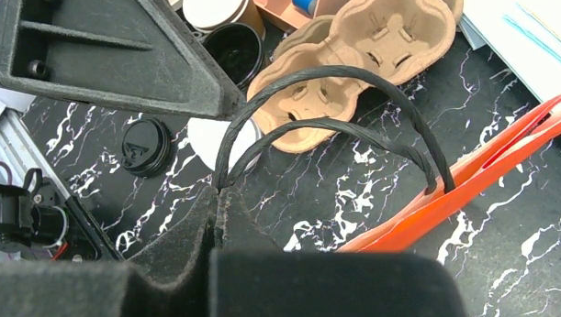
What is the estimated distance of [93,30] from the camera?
148mm

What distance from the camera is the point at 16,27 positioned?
13.4 centimetres

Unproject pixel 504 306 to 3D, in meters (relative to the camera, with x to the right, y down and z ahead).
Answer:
(0.211, 0.141, 0.402)

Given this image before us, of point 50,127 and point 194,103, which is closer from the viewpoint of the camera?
point 194,103

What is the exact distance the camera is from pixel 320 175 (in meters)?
0.494

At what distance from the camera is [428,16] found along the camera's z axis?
39.7 centimetres

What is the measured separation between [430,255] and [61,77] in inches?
15.61

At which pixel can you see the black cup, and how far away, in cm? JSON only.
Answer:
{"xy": [231, 48], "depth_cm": 50.0}

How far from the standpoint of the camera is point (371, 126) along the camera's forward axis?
488 millimetres

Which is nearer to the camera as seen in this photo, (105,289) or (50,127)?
(105,289)

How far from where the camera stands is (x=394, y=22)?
43.9cm

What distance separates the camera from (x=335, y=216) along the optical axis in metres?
0.476

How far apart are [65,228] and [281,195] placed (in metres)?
0.349

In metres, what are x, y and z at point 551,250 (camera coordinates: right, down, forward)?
(0.253, 0.086, 0.401)

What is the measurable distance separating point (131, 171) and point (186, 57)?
0.469 m

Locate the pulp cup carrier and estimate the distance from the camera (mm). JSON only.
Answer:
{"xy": [374, 11], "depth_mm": 422}

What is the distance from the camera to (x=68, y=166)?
2.117ft

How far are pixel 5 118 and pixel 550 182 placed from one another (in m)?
0.879

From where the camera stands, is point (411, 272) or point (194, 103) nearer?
point (411, 272)
